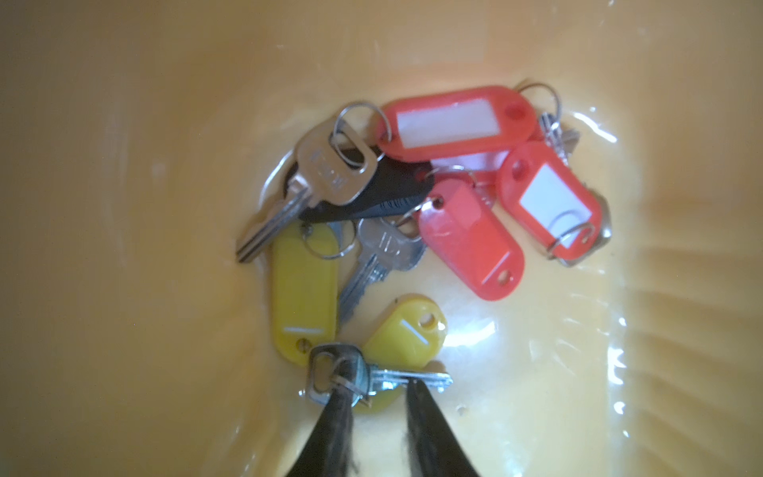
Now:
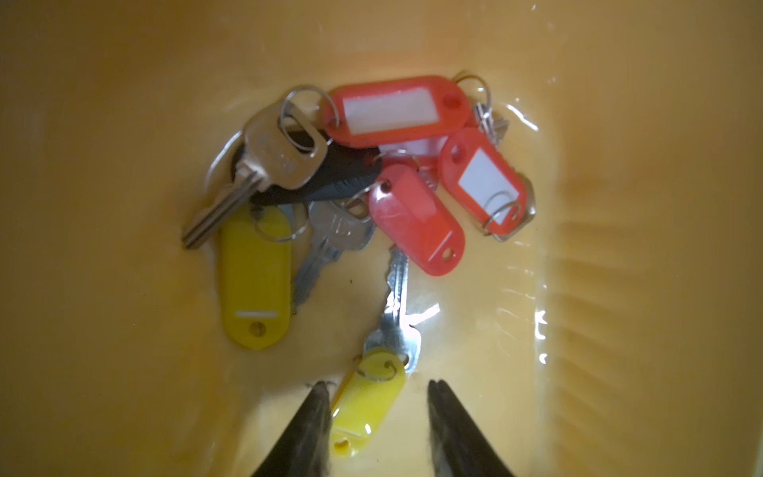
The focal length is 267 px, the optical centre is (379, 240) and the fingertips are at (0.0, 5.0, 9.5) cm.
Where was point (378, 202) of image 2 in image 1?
[429, 219]
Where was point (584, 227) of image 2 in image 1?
[675, 255]
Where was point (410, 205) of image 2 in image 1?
[464, 223]
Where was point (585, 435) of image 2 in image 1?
out of view
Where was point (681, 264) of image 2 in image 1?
out of view
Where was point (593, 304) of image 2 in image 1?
[693, 349]
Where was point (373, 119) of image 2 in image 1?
[427, 132]
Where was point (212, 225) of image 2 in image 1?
[263, 240]
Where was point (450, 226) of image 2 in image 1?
[507, 246]
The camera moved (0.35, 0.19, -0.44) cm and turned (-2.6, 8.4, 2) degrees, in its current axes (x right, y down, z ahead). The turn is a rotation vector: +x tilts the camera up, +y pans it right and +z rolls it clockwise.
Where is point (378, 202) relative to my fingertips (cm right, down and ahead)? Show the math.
In image 1: (429, 219)
Lens distortion: small
With the camera's turn undone = (429, 219) rotated by (2.6, -8.4, -2) degrees = (388, 206)
Shift in x = 388 − 378 = 10 px
Pixels from centre = 388 − 379 = 9 px
Depth = (focal length × move right − pixels from centre × move ahead) / shift = (267 × 0.35 − 9 × (-0.44)) / 10 = (93.45 − (-3.96)) / 10 = 97.41 / 10 = 9.7 cm
Right of the camera = (x − centre x) × depth / focal length = (378 − 379) × 9.7 / 267 = 0.0 cm
Down from the camera = (y − centre y) × depth / focal length = (202 − 240) × 9.7 / 267 = -1.4 cm
From the fingertips = (right, down, depth) − fingertips = (0.0, -1.4, 9.7) − (0.0, 5.0, 9.5) = (0.0, -6.4, 0.2) cm
Between the fingers? no
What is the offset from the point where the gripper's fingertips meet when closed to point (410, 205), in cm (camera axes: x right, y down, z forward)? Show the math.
In image 1: (464, 223)
Lens distortion: small
With the camera's turn undone = (464, 223) rotated by (2.6, -8.4, -2) degrees = (422, 209)
Shift in x = 422 − 410 = 12 px
Pixels from centre = 422 − 379 = 43 px
Depth = (focal length × move right − pixels from centre × move ahead) / shift = (267 × 0.35 − 43 × (-0.44)) / 12 = (93.45 − (-18.92)) / 12 = 112.37 / 12 = 9.4 cm
Right of the camera = (x − centre x) × depth / focal length = (410 − 379) × 9.4 / 267 = 1.1 cm
Down from the camera = (y − centre y) × depth / focal length = (205 − 240) × 9.4 / 267 = -1.2 cm
From the fingertips = (right, down, depth) − fingertips = (1.1, -1.2, 9.4) − (0.0, 5.0, 9.5) = (1.1, -6.2, -0.1) cm
Between the fingers? no
